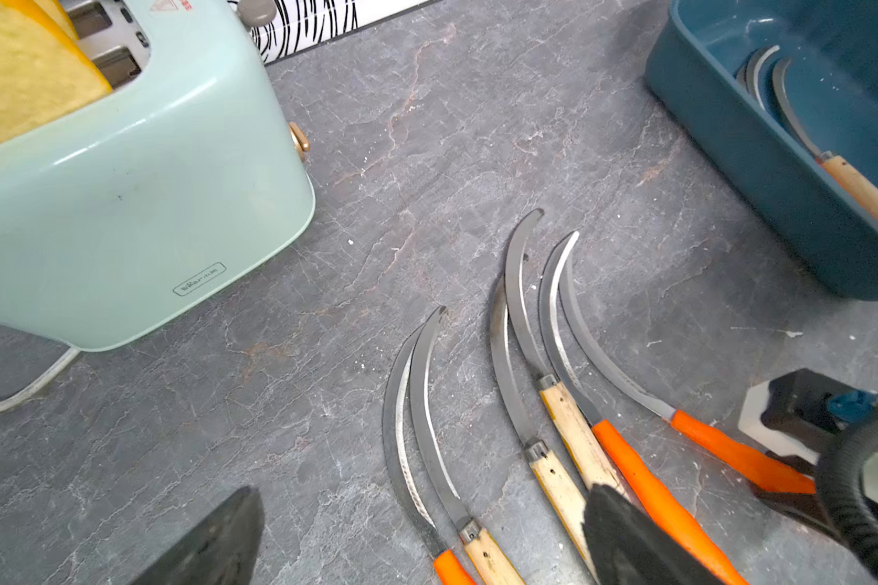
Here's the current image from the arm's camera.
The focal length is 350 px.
(1) Were the wrist camera rolled upside down about its lens axis, would the wood-handled sickle at (x=490, y=565) show up to the left or right of the orange-handled sickle at (x=665, y=511)?
Solution: Right
(2) Someone told to hand over the right one of the wood-handled sickle at (x=490, y=565) and the orange-handled sickle at (x=665, y=511), as seen in this photo, gives the wood-handled sickle at (x=490, y=565). Was that wrong?
Solution: Yes
